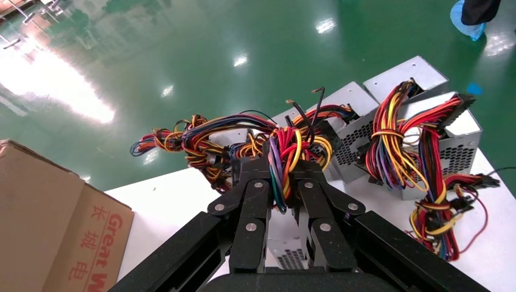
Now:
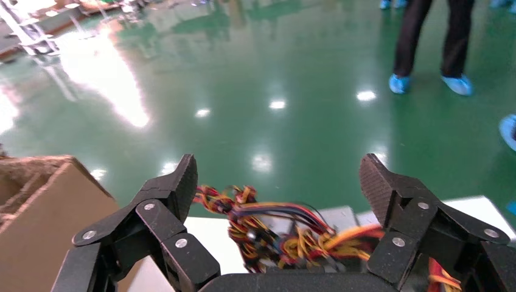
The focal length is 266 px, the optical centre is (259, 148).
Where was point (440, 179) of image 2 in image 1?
hidden
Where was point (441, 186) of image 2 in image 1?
hidden
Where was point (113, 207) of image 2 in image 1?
[81, 183]
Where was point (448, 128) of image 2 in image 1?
[399, 38]
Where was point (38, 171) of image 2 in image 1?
out of view
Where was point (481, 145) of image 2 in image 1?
[431, 45]
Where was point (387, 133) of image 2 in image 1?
[345, 58]
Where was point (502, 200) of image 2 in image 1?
hidden
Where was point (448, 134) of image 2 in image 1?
[400, 43]
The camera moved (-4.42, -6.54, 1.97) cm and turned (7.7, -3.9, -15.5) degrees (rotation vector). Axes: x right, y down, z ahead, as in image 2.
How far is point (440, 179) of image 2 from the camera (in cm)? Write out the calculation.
In image 1: hidden, so can't triangulate
Estimated depth ≈ 122.5 cm
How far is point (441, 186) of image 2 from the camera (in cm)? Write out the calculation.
In image 1: hidden, so can't triangulate
Estimated depth ≈ 120.1 cm
